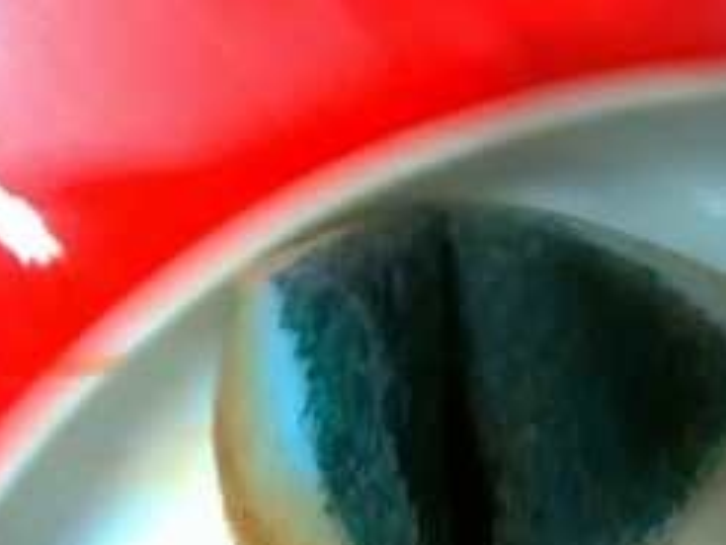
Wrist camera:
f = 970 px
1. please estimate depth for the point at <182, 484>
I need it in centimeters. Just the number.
10.3
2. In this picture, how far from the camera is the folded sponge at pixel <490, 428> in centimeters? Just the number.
7.9
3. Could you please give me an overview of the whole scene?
A whitish dish with a curved rim fills much of the view, and a dark green, fuzzy-looking item with a dark crease down its middle sits in it. Around the dish is a shiny red surface with a bright white patch at the left. The image is quite blurry, so fine details are hard to make out.
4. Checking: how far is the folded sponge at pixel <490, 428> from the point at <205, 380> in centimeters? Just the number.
3.5
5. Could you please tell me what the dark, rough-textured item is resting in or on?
A whitish, round-edged dish
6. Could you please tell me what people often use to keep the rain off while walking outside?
An umbrella
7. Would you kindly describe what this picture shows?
It is a blurry close-up of a dark green, rough-textured item with a pale tan edge, possibly a scouring sponge, in a whitish round-edged dish against a bright red surface.
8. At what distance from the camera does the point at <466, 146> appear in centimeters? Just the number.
10.1
